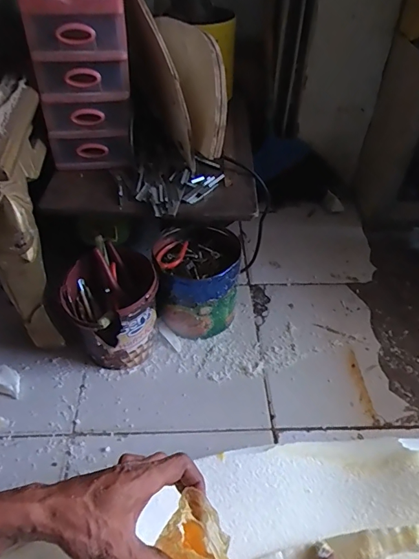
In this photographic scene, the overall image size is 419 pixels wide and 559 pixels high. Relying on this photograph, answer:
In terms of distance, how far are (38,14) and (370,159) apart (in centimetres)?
75.6

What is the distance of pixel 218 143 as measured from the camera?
2.002 feet

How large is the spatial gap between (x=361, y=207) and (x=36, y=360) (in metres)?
0.787

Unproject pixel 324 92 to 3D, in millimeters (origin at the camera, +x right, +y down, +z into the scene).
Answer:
(254, -414, 910)

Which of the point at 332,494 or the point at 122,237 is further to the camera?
the point at 122,237

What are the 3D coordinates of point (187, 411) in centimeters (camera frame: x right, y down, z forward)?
(-3.5, 20.3, 65.4)

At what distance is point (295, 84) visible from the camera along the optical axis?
88.9cm

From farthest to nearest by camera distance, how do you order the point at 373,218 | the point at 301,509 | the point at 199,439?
the point at 373,218 → the point at 199,439 → the point at 301,509

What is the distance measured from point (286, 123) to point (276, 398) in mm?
608

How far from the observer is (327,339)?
75.4cm

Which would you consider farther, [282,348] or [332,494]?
[282,348]

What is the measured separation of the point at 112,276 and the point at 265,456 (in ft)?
1.148

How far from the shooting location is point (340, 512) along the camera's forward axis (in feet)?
1.495

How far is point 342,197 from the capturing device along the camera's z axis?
1.038 m

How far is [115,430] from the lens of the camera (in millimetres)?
629

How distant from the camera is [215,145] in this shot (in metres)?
0.607

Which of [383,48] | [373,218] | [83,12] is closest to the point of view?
[83,12]

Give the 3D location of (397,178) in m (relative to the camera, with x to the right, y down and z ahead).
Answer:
(0.409, -0.222, 0.910)

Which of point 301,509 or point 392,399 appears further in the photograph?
point 392,399

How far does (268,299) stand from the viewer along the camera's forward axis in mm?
819

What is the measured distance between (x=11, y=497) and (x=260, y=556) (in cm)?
25.1

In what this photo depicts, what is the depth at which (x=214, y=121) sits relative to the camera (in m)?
0.590

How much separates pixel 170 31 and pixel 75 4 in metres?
0.223
